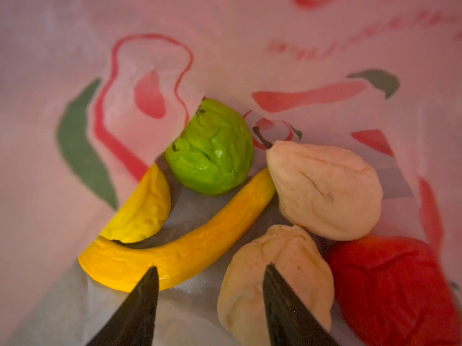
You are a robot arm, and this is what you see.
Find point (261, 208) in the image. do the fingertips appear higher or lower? lower
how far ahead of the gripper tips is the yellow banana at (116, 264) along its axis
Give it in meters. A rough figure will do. 0.04 meters
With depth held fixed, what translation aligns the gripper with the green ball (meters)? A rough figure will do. right 0.00 meters / up 0.03 meters
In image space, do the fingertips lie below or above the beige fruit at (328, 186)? below
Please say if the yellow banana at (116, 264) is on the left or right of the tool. left
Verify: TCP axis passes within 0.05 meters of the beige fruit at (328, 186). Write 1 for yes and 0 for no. 0
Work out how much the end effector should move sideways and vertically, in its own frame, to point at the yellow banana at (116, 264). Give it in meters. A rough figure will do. left 0.07 meters / down 0.04 meters
